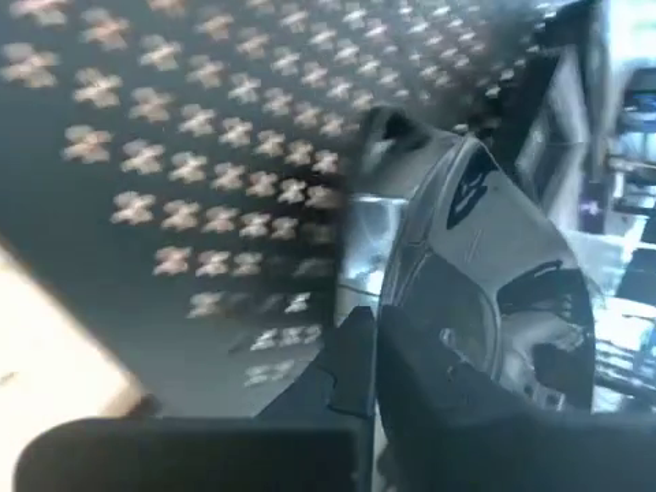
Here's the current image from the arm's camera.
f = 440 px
Would you say the spot at (217,226) lies more than 7 inches from where the camera is? Reply YES or NO.
YES
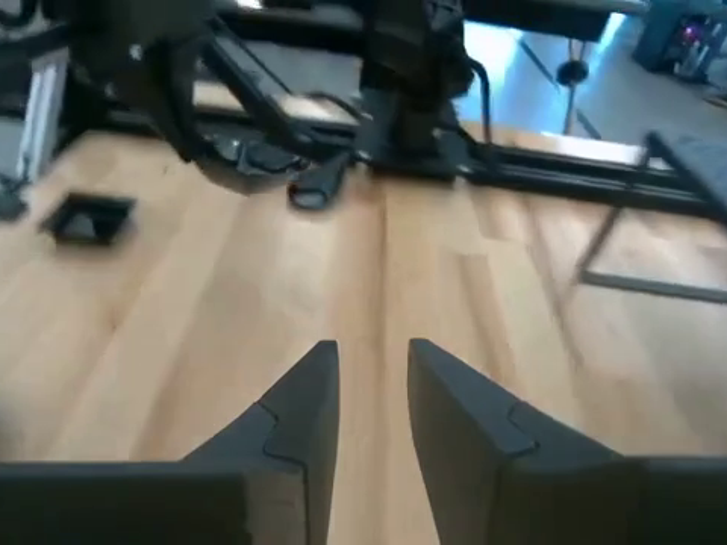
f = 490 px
Would you say the spot at (609,321) lies more than 28 inches from where the camera is? Reply YES or NO.
NO
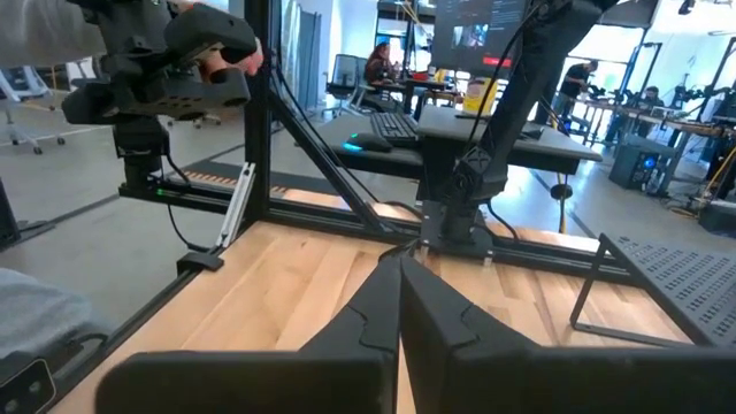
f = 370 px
Would you say the spot at (250,327) lies more than 10 inches from where the camera is? Reply YES or NO.
YES
